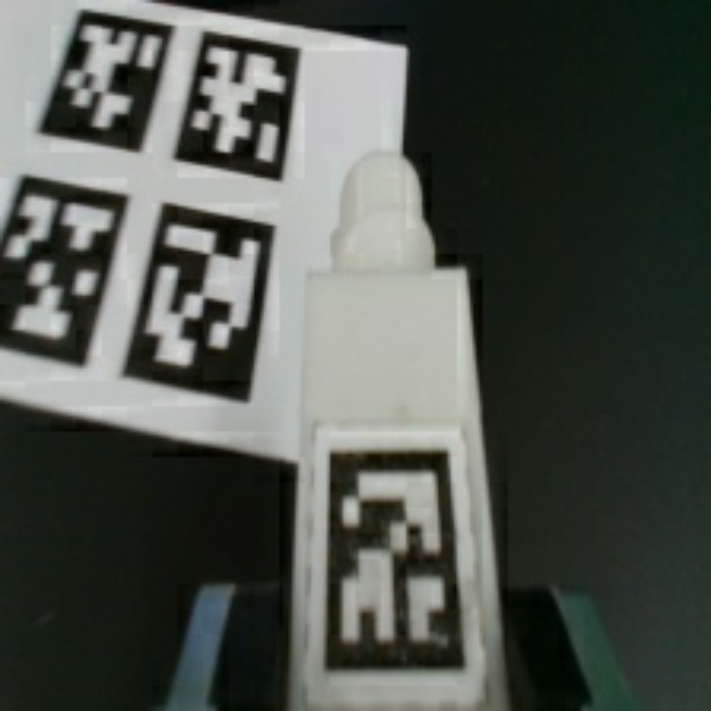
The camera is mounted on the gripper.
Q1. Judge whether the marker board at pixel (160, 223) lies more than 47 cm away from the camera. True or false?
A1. false

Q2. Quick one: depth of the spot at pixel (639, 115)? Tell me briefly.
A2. Close to 23.5 cm.

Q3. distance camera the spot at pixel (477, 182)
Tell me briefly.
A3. I'd say 21.9 cm.

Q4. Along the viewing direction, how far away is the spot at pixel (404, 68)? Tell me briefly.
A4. About 24.0 cm from the camera.

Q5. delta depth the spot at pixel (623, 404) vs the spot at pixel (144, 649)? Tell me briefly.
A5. The spot at pixel (623, 404) is 3.0 cm farther back.

